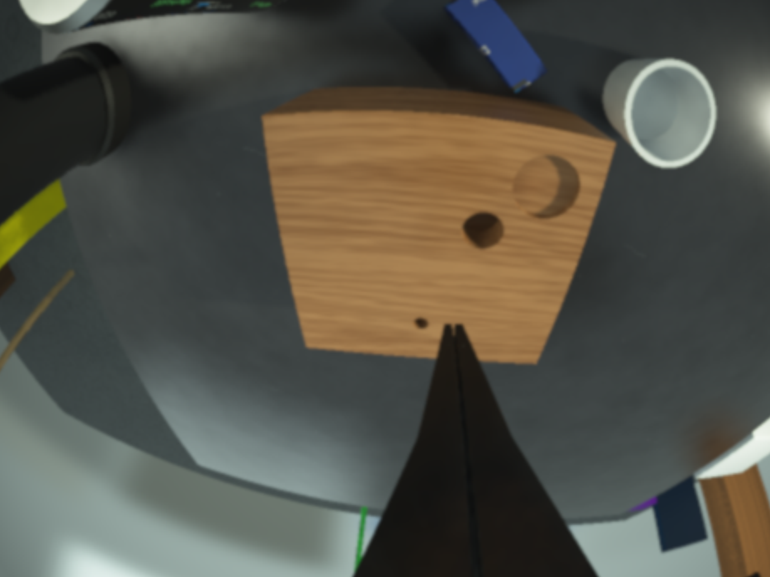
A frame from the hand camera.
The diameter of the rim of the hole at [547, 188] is 1 in.
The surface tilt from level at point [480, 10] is 0 degrees.
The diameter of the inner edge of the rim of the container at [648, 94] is 2 in.
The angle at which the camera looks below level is 50 degrees.
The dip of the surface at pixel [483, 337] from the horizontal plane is 0 degrees.
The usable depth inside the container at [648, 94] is 1 in.
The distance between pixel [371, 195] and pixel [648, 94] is 6 in.
